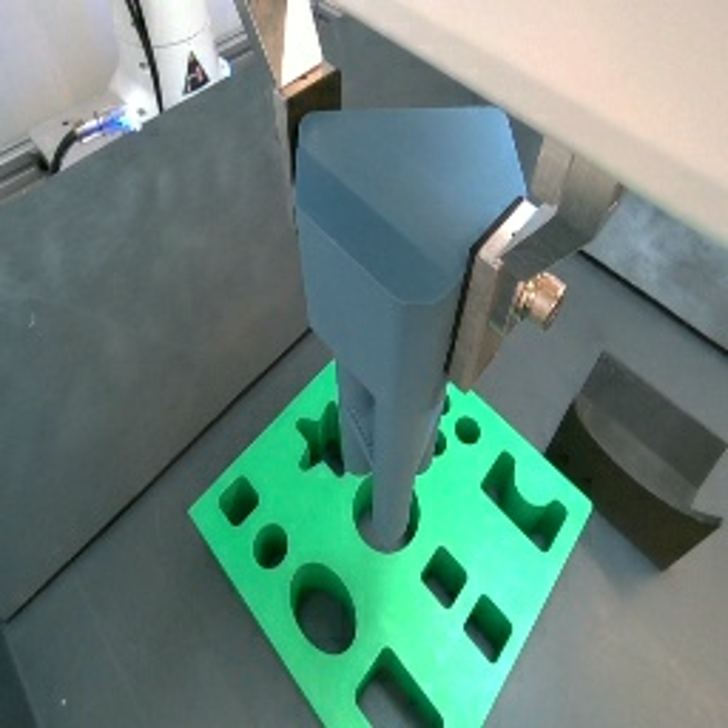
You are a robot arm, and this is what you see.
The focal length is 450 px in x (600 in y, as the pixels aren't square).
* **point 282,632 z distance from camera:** 0.310 metres
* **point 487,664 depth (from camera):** 0.302 metres
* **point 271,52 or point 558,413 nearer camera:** point 271,52
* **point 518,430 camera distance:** 0.446 metres
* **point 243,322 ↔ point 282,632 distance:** 0.231 metres
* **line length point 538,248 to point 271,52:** 0.092 metres
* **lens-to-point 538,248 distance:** 0.103 metres
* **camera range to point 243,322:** 0.450 metres
